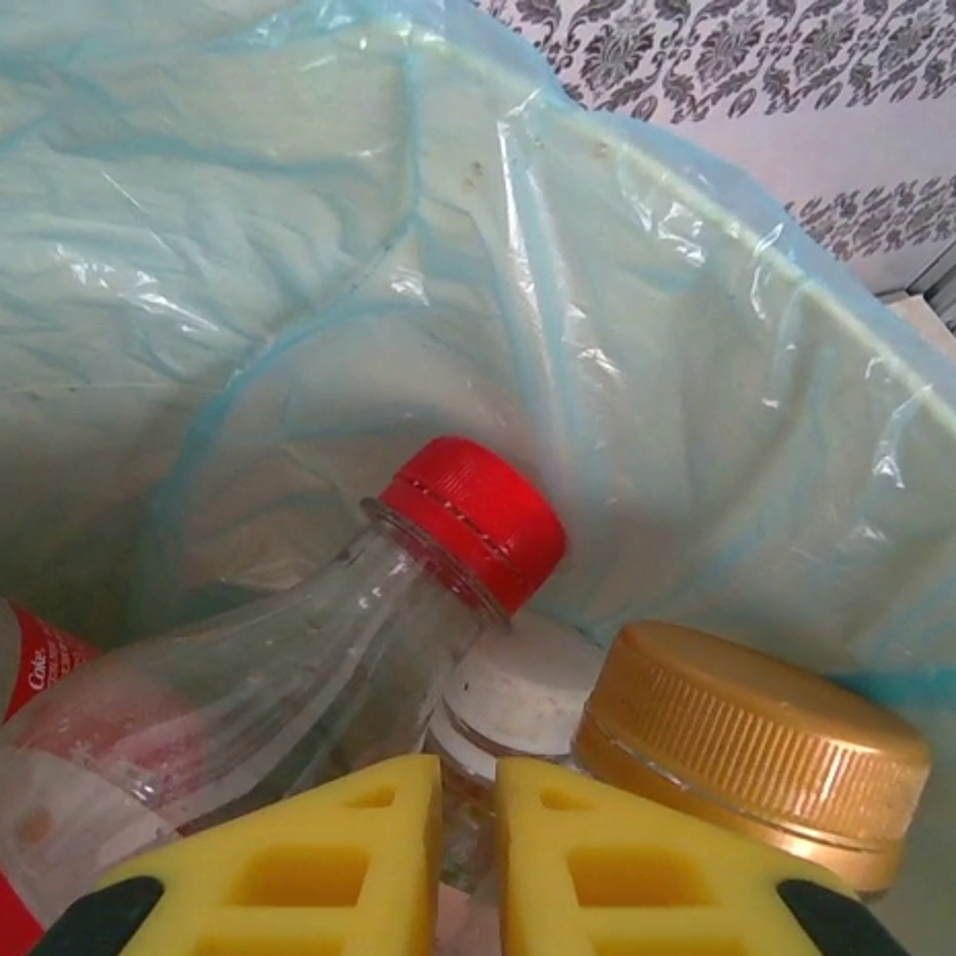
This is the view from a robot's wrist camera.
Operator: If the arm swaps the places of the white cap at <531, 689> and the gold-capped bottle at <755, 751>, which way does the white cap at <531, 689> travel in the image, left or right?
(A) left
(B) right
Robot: (B)
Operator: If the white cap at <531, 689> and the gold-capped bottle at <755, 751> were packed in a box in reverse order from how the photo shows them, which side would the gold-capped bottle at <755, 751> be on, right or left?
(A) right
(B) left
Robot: (B)
